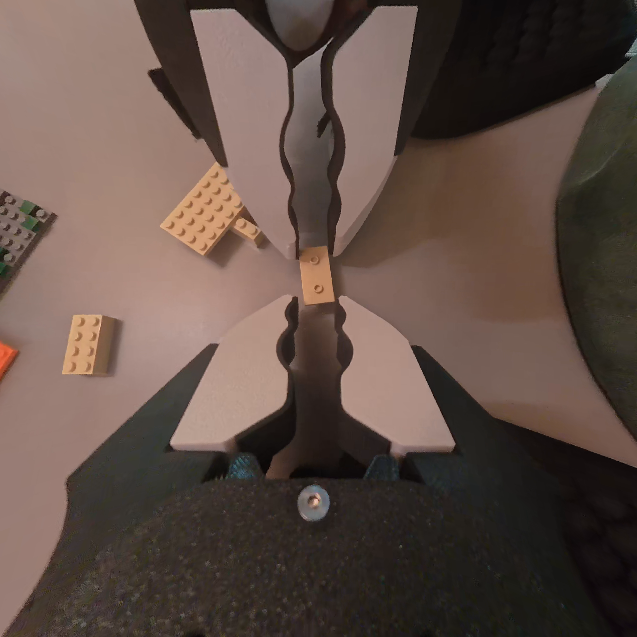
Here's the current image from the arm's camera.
distance to the surface at 136,65 minus distance to the surface at 150,350	43mm
the surface at 275,621 depth from viewpoint	37mm
closer to camera (the surface at 67,151 vs the surface at 190,243)	the surface at 190,243
the surface at 273,237 depth	131mm
Euclidean the surface at 67,151–the surface at 226,149	166mm
the surface at 226,149 depth	100mm
